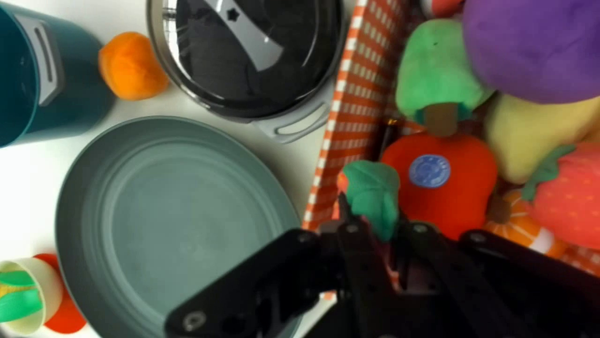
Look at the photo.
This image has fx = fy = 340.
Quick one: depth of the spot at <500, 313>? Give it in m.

around 0.077 m

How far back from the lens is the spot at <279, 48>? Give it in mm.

around 198 mm

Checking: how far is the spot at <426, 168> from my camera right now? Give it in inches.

around 7.9 in

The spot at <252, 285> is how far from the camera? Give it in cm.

around 9.6 cm

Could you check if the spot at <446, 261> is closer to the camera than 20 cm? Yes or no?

yes

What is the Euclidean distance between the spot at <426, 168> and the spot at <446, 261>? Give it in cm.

around 11.0 cm

